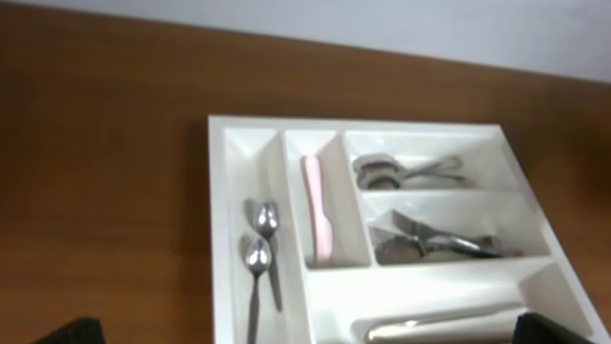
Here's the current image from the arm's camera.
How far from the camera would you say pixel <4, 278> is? 42.5 cm, roughly.
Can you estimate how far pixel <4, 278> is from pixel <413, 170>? It comes to 50.1 cm.
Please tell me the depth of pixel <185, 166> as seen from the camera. Approximately 54.6 cm.
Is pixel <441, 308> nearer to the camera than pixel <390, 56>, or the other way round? Pixel <441, 308>, by the look of it.
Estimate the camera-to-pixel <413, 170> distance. I'd estimate 60.9 cm.
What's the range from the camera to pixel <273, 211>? Depth: 50.3 cm.
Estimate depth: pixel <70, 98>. I'd say 57.4 cm.
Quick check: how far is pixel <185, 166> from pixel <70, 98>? That's roughly 18.5 cm.
